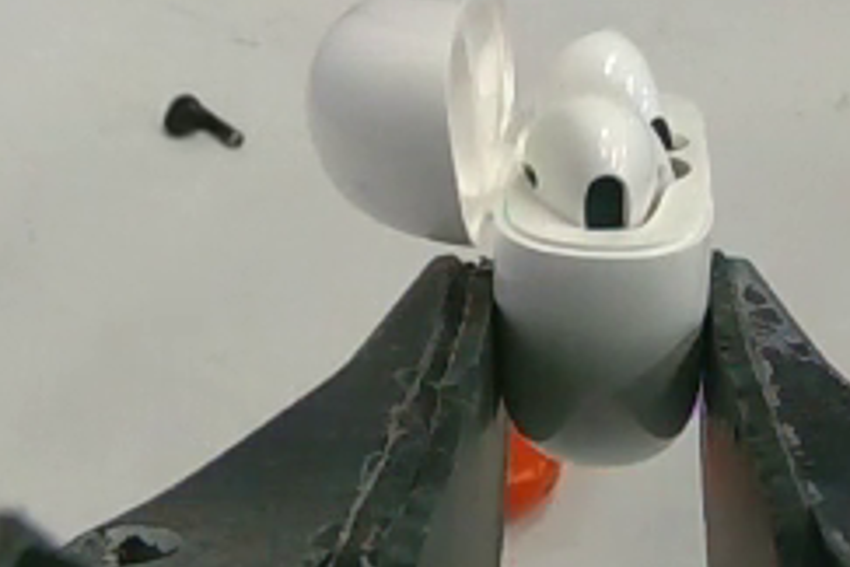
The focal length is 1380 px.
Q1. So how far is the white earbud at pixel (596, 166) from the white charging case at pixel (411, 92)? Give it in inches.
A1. 0.7

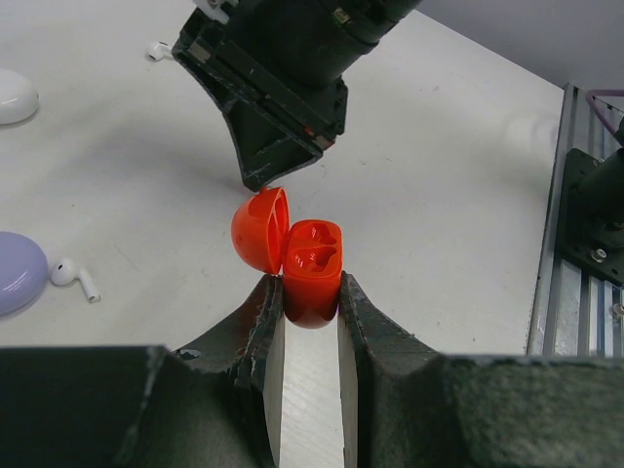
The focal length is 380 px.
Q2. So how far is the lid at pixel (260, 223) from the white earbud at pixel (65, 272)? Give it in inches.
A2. 6.2

